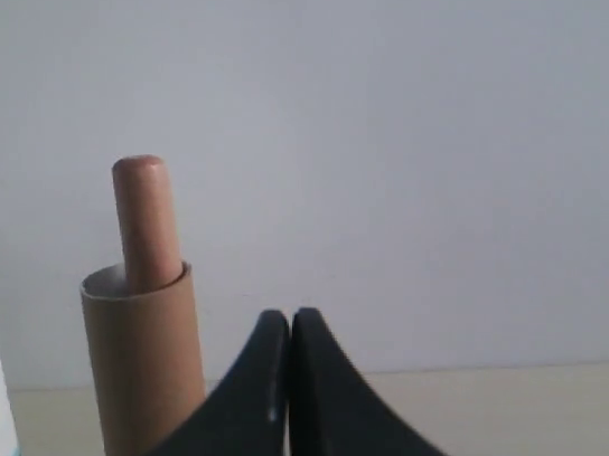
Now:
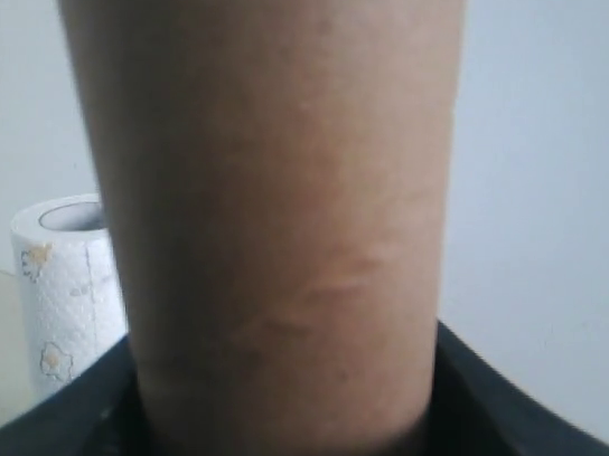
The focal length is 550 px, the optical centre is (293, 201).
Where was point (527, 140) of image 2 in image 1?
[253, 149]
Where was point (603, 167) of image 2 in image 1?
[304, 156]
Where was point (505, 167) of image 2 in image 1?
[244, 171]
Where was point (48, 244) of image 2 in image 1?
out of view
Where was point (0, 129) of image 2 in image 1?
out of view
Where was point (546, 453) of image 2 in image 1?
on the gripper
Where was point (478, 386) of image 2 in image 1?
on the gripper
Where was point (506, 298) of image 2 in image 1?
[272, 268]
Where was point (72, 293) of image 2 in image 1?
out of view
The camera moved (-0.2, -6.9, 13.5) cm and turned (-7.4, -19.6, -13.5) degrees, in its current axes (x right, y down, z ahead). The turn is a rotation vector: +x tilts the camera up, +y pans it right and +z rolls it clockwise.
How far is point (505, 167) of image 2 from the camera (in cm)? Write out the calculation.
In image 1: (244, 171)
Lens distortion: small
Without the rotation = (244, 171) rotated by (7.4, 19.6, 13.5) degrees = (452, 109)
Disparity in y = 109 - 167 = -58 px
Pixels from centre = 109 - 201 = -92 px
Depth = (focal length * move down - pixels from centre * move ahead) / disparity = (550 * (-6.9) - (-92) * 13.5) / (-58) = (-3795 - (-1242)) / (-58) = -2553 / (-58) = 44.0 cm
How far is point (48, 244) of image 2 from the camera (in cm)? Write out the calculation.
In image 1: out of view, so can't triangulate
Depth by eye ≈ 30.1 cm
